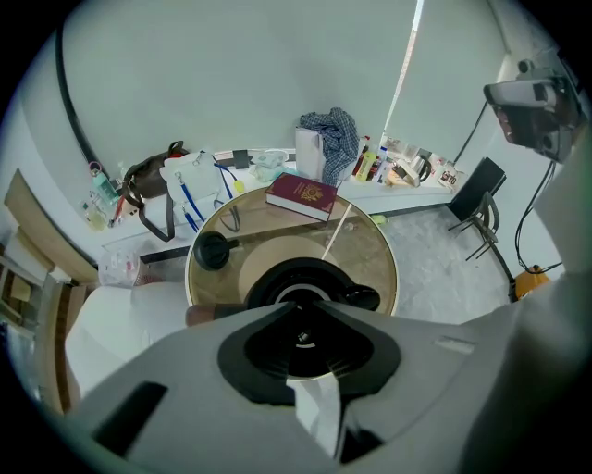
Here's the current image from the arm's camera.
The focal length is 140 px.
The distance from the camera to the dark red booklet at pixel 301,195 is forty-six centimetres.
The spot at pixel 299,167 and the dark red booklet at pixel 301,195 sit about thirty centimetres from each other.
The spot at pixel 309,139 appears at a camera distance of fifty-five centimetres.
